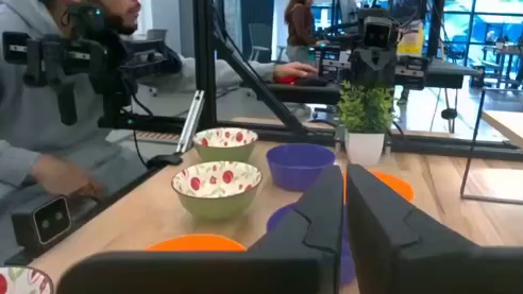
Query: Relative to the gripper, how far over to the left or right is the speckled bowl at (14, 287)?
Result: left: 10.3 inches
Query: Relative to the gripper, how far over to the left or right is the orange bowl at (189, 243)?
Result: left: 5.3 inches
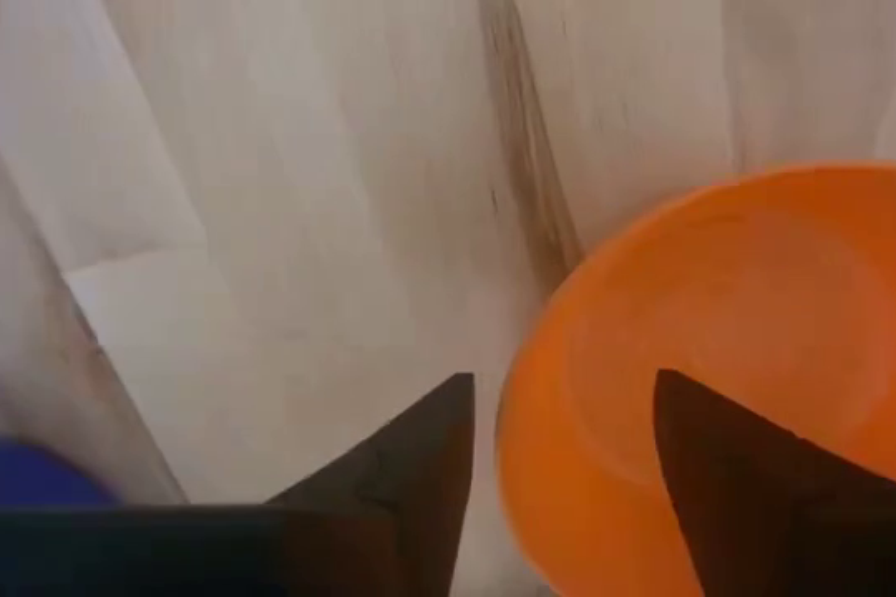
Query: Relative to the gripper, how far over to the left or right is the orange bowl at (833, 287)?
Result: right: 2.6 inches
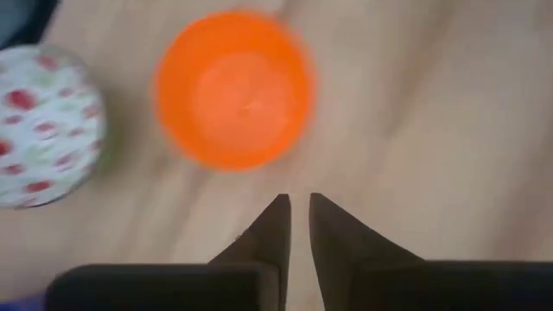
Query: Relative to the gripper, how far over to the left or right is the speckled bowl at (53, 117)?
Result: left: 7.2 inches
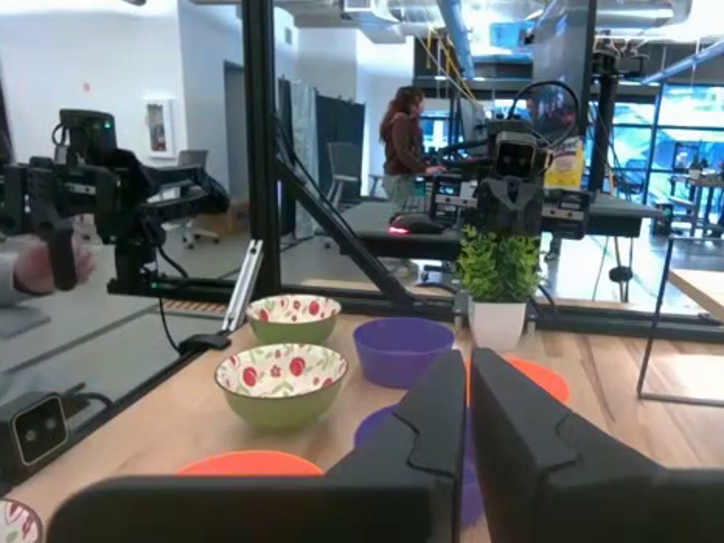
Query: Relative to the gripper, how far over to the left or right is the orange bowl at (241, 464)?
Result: left: 5.3 inches
